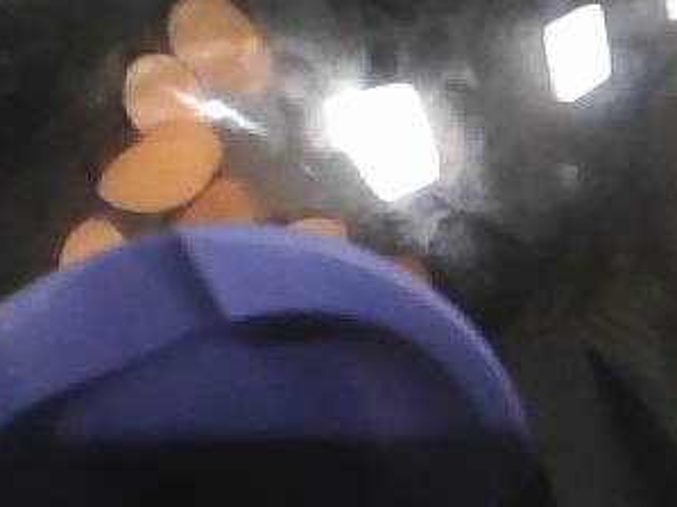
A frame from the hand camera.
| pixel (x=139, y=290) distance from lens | 0.081 m |
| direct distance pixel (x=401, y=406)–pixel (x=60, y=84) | 0.152 m |
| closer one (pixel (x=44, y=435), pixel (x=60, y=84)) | pixel (x=44, y=435) |
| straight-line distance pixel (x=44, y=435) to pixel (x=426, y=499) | 0.031 m |
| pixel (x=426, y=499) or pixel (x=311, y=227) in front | pixel (x=426, y=499) |
